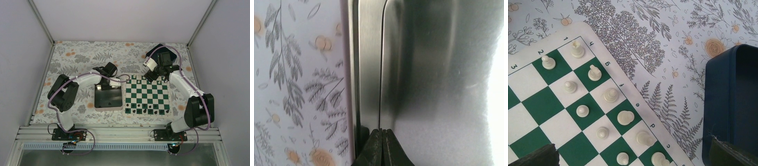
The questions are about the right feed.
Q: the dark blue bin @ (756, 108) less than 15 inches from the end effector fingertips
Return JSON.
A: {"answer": true}
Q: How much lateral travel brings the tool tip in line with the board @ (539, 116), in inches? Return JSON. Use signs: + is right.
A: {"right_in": -4.9}
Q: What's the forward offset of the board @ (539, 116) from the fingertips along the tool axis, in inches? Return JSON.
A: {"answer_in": 3.9}
